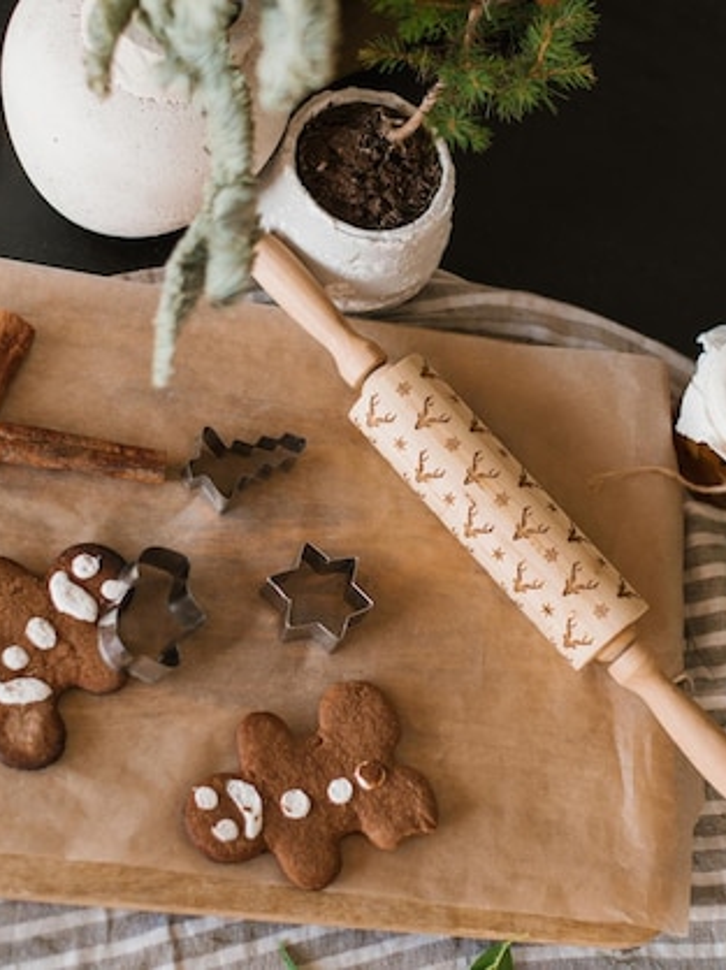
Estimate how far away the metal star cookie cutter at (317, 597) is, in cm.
89.7
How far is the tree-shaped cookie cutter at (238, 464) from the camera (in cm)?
91.3
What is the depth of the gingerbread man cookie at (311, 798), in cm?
86.2
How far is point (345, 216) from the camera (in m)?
0.932
